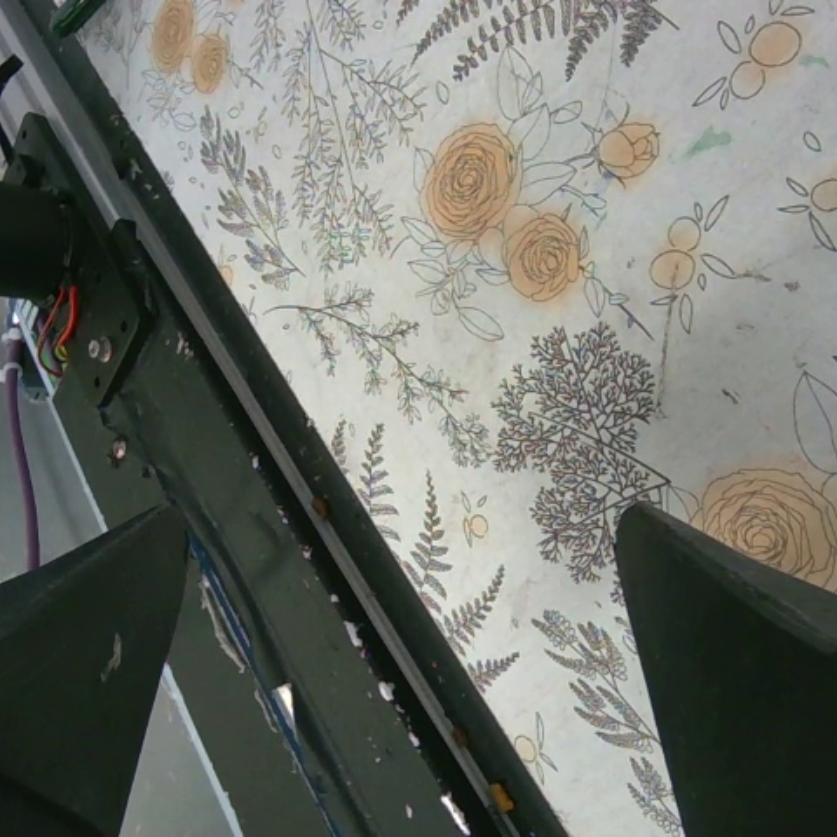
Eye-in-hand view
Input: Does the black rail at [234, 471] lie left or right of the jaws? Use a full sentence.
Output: Relative to the gripper, the black rail at [234, 471] is on the left.
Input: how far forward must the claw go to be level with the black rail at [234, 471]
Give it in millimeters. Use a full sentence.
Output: The approach-axis offset between the TCP and the black rail at [234, 471] is 122 mm.
